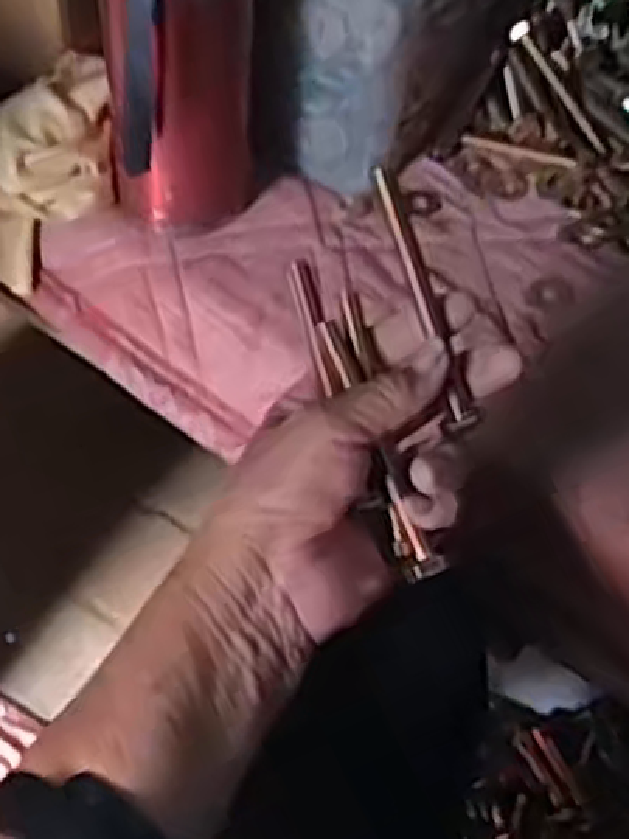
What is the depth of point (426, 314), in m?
0.415
